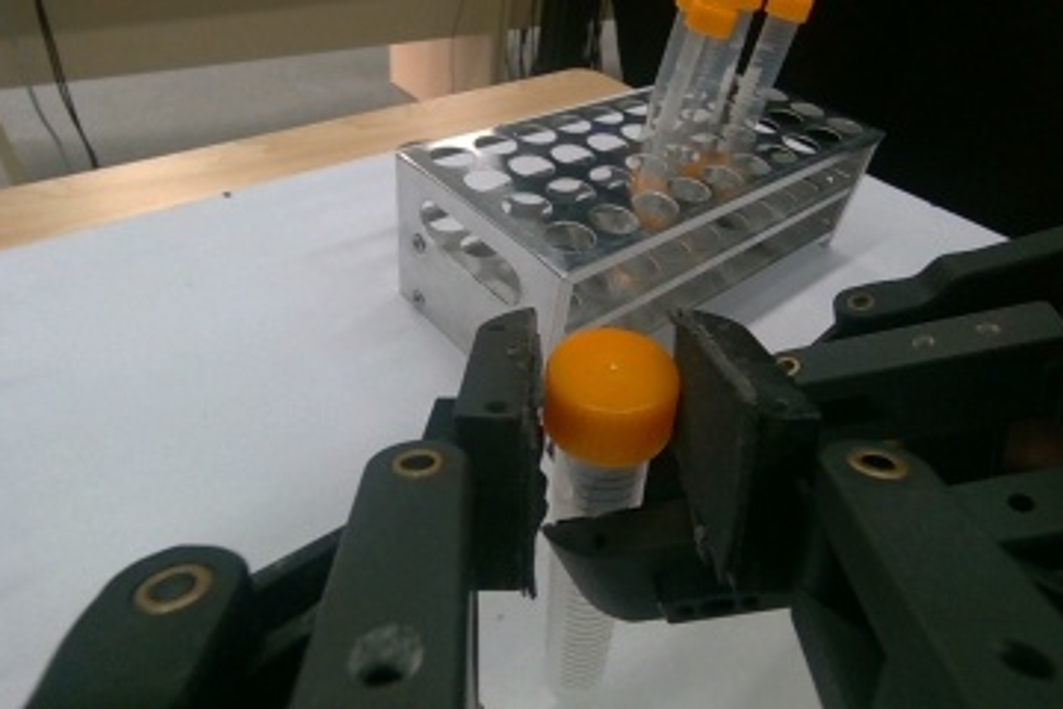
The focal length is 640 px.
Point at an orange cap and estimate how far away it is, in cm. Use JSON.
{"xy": [612, 376], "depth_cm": 9.0}
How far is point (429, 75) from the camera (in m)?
2.008
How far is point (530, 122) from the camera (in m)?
0.299
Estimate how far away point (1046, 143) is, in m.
0.814
